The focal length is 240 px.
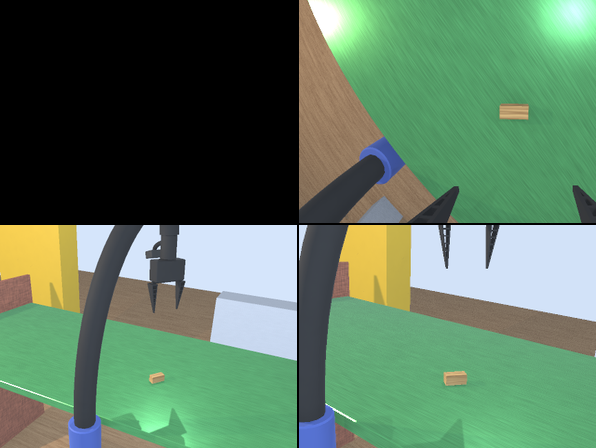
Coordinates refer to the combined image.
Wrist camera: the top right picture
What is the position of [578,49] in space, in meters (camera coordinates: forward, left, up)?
(0.352, -0.219, 0.113)

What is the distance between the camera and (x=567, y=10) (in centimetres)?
34.5

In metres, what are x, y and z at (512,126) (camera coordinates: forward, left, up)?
(0.418, -0.118, -0.027)

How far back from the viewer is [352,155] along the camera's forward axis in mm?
1646

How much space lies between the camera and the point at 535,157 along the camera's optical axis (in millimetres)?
416

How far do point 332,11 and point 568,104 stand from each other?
561 mm

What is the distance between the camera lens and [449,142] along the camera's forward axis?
0.464 metres

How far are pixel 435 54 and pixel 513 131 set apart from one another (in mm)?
206

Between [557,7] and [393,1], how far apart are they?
31.9 centimetres

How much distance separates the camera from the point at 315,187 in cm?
191.5

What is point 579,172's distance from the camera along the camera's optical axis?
0.394m

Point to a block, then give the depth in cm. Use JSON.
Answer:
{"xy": [513, 111], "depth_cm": 38.7}

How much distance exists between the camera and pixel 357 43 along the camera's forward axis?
48.7 centimetres

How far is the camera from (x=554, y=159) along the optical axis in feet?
1.328
